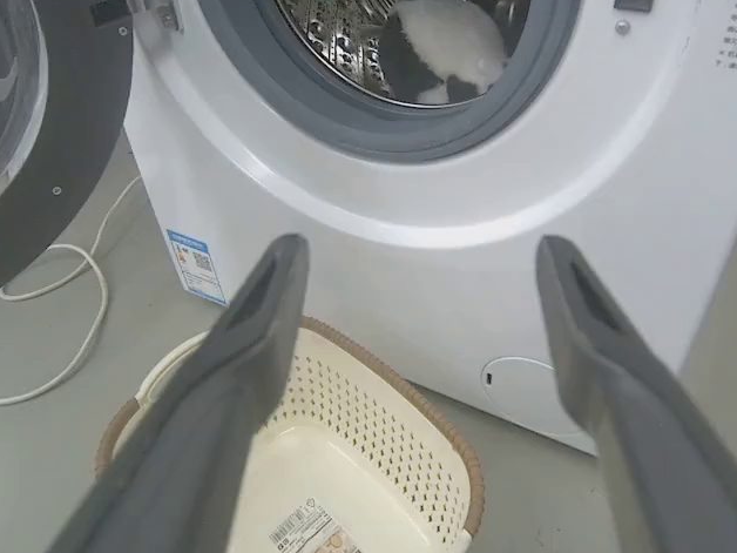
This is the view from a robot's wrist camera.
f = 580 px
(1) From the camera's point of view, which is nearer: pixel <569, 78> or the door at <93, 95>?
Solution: pixel <569, 78>
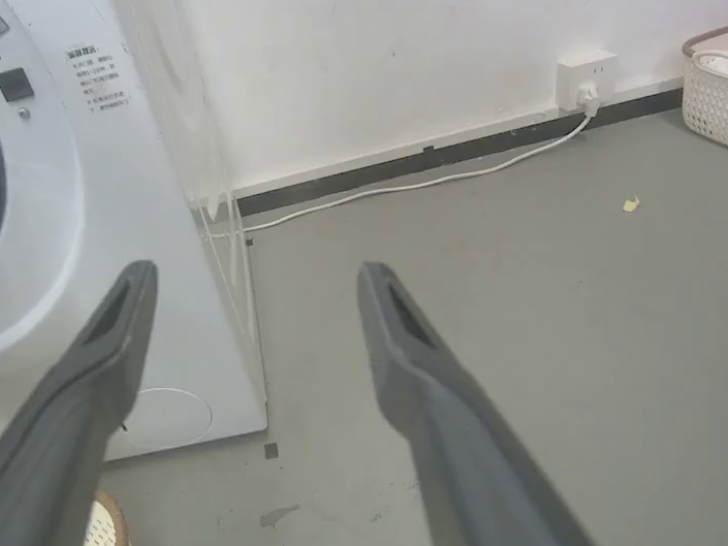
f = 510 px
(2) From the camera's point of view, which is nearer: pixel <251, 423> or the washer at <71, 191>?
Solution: washer at <71, 191>
